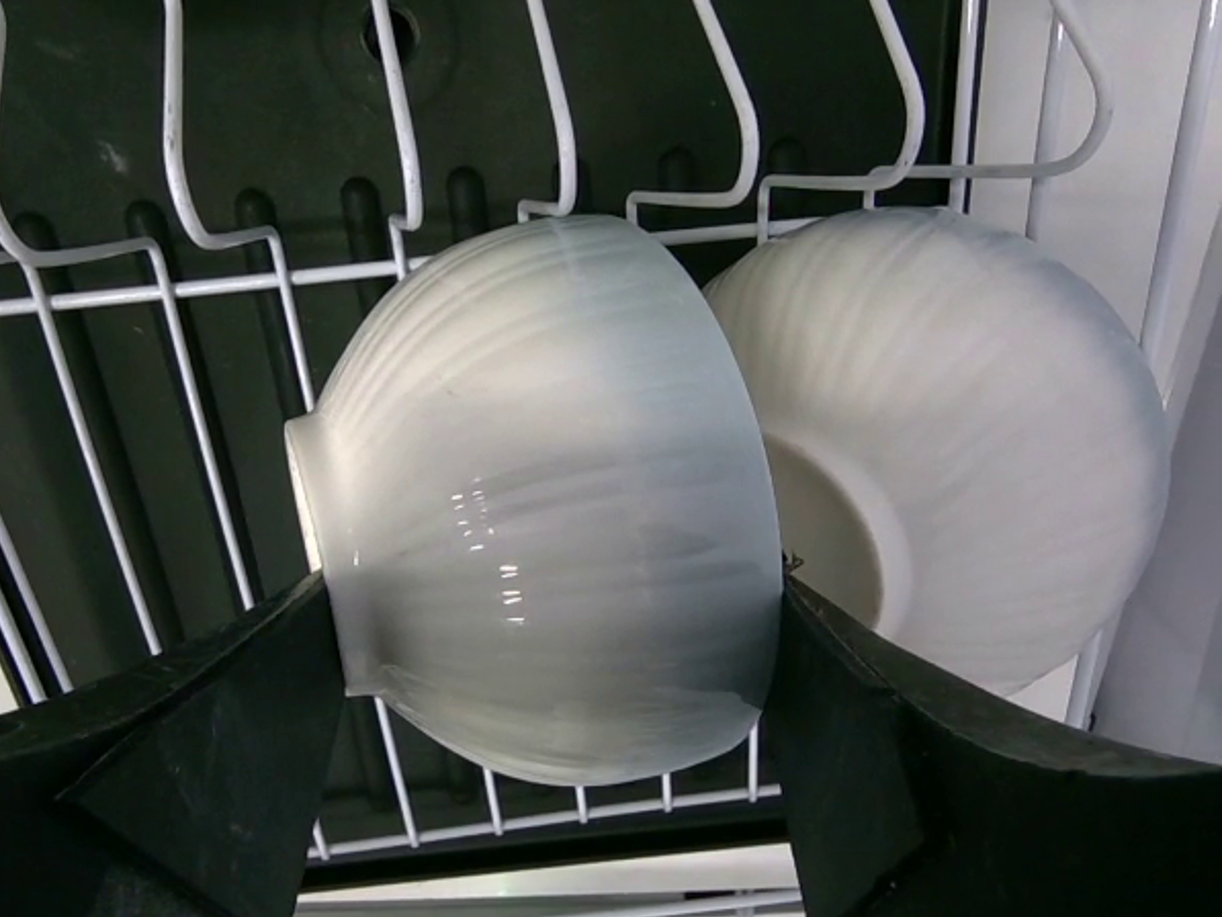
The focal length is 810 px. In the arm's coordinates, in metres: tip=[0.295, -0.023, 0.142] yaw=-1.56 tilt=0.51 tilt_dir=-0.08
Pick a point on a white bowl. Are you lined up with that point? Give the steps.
White bowl: pixel (533, 479)
Spot straight below the gripper: (554, 586)
Offset right in the image ≈ -0.003 m
Offset up in the image ≈ 0.029 m
Image right, in the arm's axes = (cos(yaw), sin(yaw)) = (cos(-1.56), sin(-1.56)) = (0.011, -1.000)
Image up, in the arm's axes = (-sin(yaw), cos(yaw)) = (1.000, 0.011)
Move = offset right · image right + offset up · image up = -0.003 · (0.011, -1.000) + 0.029 · (1.000, 0.011) = (0.029, 0.003) m
Target = tip + move = (0.295, -0.023) + (0.029, 0.003) = (0.324, -0.020) m
Length of the move = √(0.029² + 0.003²) = 0.029 m
Lined up (within 0.02 m)? 0.029 ≥ 0.02, so no
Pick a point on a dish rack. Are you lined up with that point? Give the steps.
Dish rack: pixel (101, 459)
Spot straight below the gripper: (554, 586)
Offset right in the image ≈ -0.137 m
Offset up in the image ≈ -0.007 m (as if seen from straight overhead; perspective puts the point's pixel above the landing spot)
Image right, in the arm's axes = (cos(yaw), sin(yaw)) = (cos(-1.56), sin(-1.56)) = (0.011, -1.000)
Image up, in the arm's axes = (-sin(yaw), cos(yaw)) = (1.000, 0.011)
Move = offset right · image right + offset up · image up = -0.137 · (0.011, -1.000) + (-0.007) · (1.000, 0.011) = (-0.009, 0.137) m
Target = tip + move = (0.295, -0.023) + (-0.009, 0.137) = (0.286, 0.114) m
Length of the move = √((-0.009)² + 0.137²) = 0.137 m
Lined up (within 0.02 m)? 0.137 ≥ 0.02, so no
